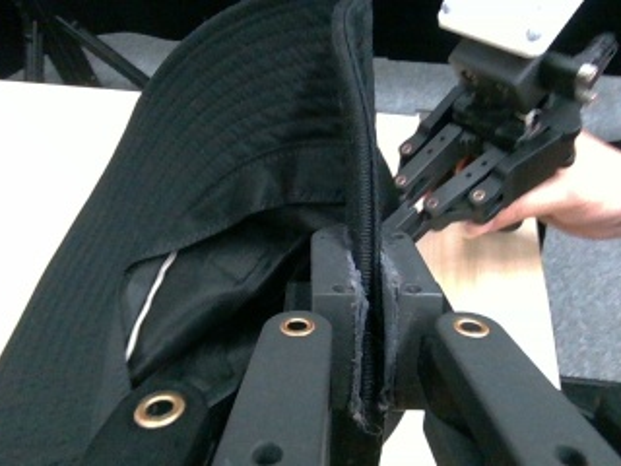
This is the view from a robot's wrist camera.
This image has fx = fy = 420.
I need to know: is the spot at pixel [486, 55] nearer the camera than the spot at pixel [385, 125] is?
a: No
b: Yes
b
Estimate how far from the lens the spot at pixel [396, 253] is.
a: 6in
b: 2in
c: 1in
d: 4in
d
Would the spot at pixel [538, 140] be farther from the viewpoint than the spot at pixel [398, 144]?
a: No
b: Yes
a
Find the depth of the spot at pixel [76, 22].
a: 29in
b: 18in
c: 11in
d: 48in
d
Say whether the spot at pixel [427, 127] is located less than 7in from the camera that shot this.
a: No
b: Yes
a
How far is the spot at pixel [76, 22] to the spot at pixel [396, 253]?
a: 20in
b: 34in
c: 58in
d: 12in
c
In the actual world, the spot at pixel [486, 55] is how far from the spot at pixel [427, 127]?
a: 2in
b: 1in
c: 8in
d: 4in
a
